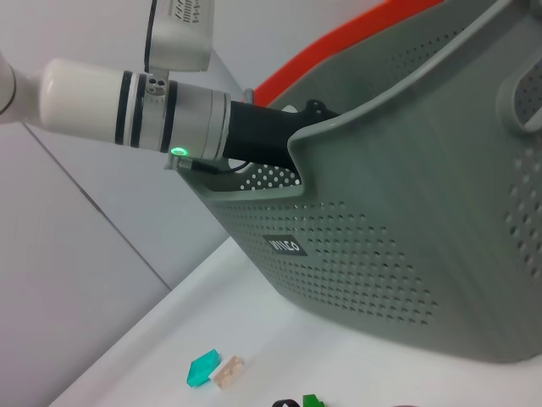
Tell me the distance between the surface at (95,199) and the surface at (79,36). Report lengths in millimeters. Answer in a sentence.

The real-world distance between the surface at (95,199) and the surface at (79,36) is approximately 236 millimeters.

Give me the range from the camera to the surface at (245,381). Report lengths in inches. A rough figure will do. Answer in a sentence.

The surface at (245,381) is at a depth of 19 inches.

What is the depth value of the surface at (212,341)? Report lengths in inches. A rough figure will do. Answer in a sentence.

The distance between the lens and the surface at (212,341) is 23 inches.

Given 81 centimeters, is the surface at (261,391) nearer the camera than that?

yes

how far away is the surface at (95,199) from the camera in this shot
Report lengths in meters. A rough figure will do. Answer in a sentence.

The estimated depth of the surface at (95,199) from the camera is 0.78 meters.

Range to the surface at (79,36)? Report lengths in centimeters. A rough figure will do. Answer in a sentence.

The surface at (79,36) sits 74 centimeters from the camera.

